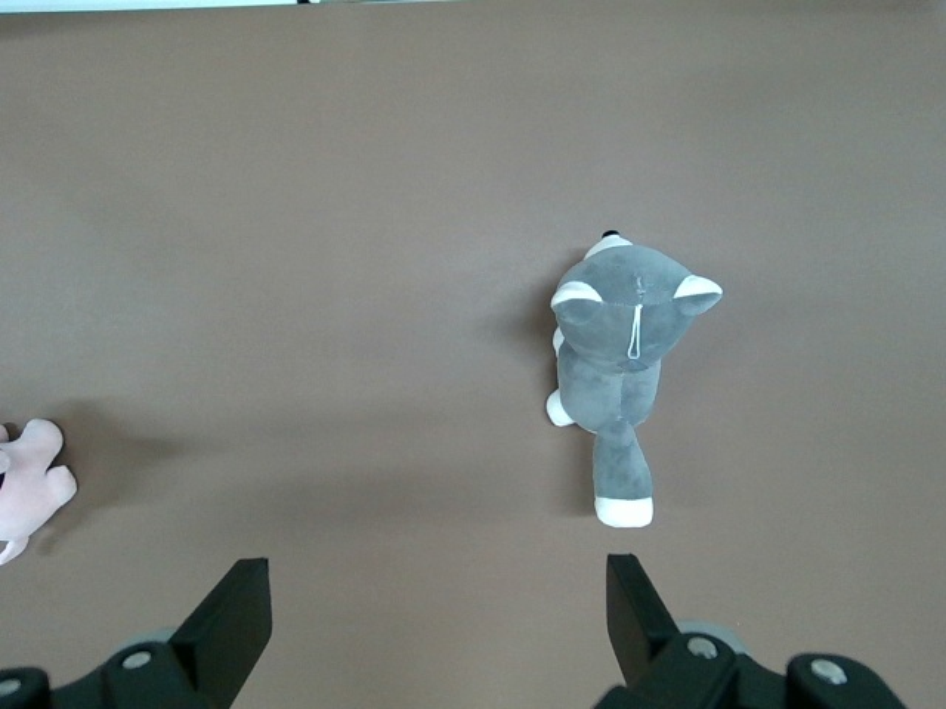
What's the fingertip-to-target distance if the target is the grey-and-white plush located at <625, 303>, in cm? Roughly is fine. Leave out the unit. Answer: 34
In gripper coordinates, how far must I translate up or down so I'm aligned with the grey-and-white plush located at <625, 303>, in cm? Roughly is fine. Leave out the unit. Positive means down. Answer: -7
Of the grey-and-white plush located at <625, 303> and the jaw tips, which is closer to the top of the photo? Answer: the grey-and-white plush located at <625, 303>
